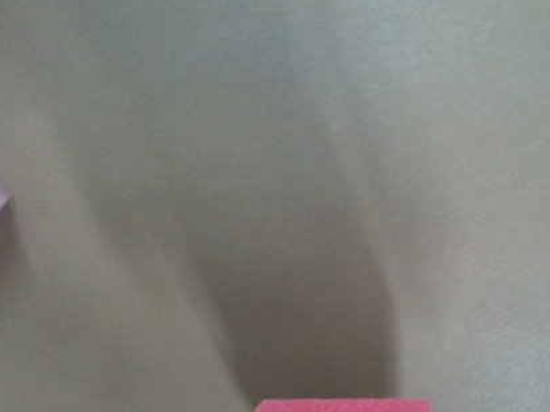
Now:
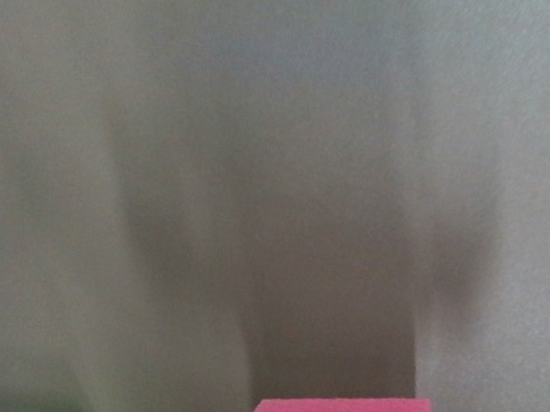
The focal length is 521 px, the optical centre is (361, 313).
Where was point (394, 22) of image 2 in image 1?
out of view
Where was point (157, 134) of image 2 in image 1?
out of view
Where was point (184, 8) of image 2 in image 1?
out of view
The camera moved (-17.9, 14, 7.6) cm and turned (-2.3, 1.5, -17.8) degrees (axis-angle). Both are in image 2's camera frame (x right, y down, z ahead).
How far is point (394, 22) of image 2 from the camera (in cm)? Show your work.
Match in image 1: out of view, so can't triangulate
Depth by eye ~ 18.1 cm
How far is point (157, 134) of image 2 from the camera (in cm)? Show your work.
Match in image 1: out of view, so can't triangulate
Depth by eye ~ 20.3 cm
